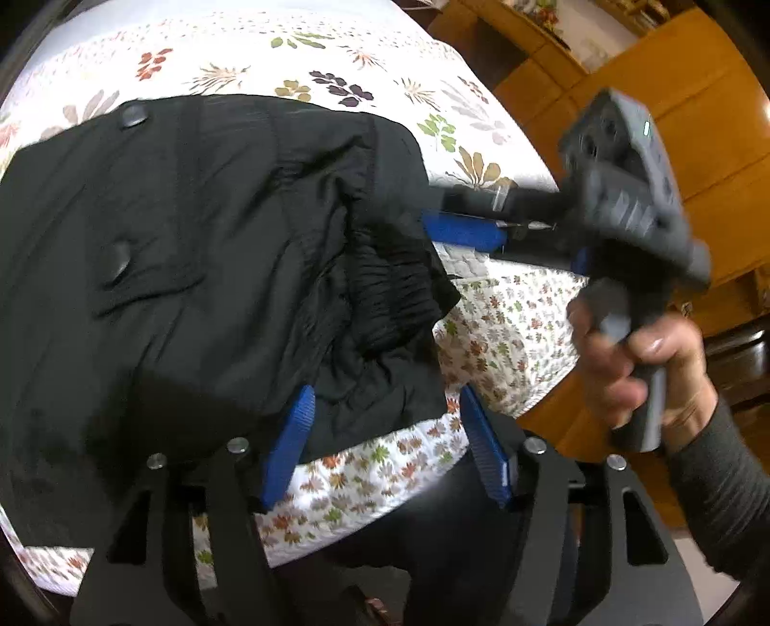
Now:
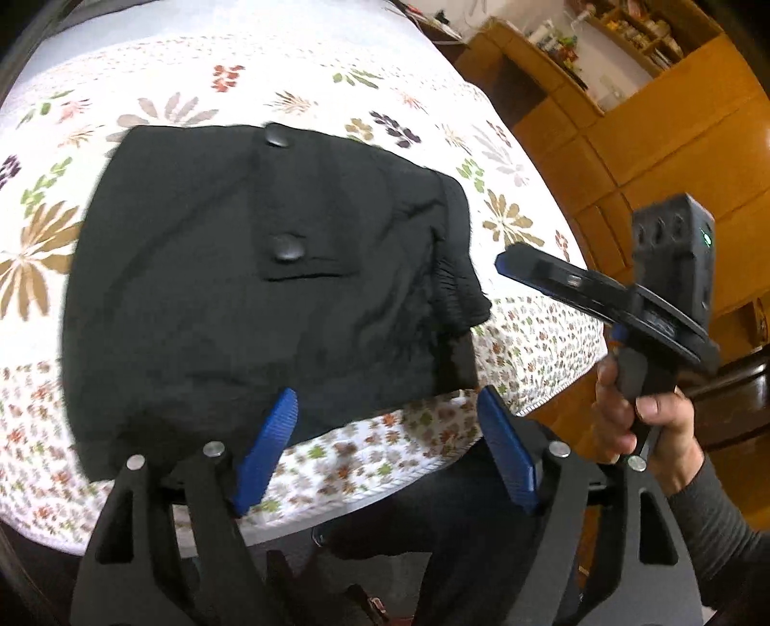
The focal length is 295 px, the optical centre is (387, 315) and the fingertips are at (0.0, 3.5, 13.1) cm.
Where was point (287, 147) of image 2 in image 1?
[141, 124]
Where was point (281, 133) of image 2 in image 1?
[144, 108]
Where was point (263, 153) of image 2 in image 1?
[111, 141]
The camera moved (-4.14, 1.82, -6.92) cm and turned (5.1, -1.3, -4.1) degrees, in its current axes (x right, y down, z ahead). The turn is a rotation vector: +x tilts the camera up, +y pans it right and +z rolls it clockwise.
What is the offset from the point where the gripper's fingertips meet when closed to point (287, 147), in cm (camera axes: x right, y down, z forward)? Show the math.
In image 1: (141, 124)
Lens distortion: too large to triangulate
Depth ≈ 17.2 cm
Right of the camera ≈ -6.9 cm
Down from the camera ≈ -11.7 cm
From the fingertips = (right, down, depth) - fingertips = (-6.9, -11.7, 17.2) - (0.0, 3.5, 13.1) = (-6.9, -15.2, 4.1) cm
Is that point where the fingertips would close? no
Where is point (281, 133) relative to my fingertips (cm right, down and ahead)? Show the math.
In image 1: (144, 108)
Lens distortion: too large to triangulate
Depth ≈ 16.9 cm
Right of the camera ≈ -7.4 cm
Down from the camera ≈ -12.8 cm
From the fingertips = (right, down, depth) - fingertips = (-7.4, -12.8, 16.9) - (0.0, 3.5, 13.1) = (-7.4, -16.3, 3.8) cm
Is that point where the fingertips would close? no
